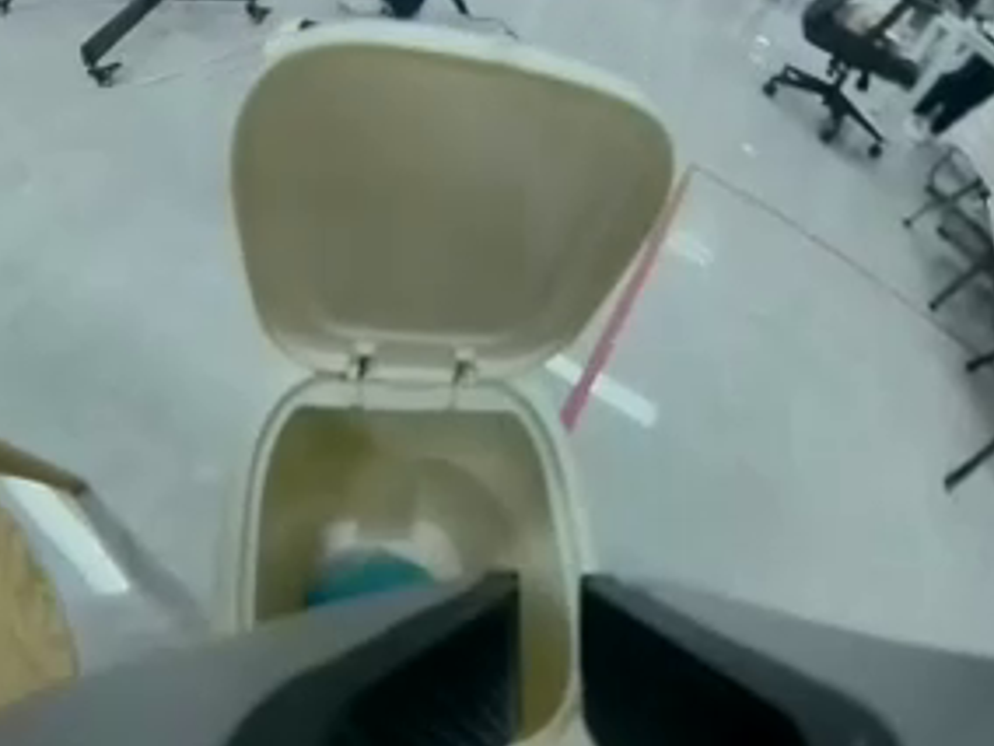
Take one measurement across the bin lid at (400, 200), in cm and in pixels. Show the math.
Physical size ≈ 18.0 cm
Opposite edges: (233, 182), (650, 228)
Size in the image = √((650 - 233)² + (228 - 182)²) = 420 px
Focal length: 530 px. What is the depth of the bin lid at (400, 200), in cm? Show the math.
Depth = focal length · physical size / size in the image = 530 · 18.0 / 420 = 22.7 cm
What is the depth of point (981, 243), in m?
2.100
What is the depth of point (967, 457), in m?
1.118
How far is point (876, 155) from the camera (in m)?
2.296
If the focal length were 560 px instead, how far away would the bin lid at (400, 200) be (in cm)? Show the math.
Depth = focal length · physical size / size in the image = 560 · 18.0 / 420 = 24.0 cm
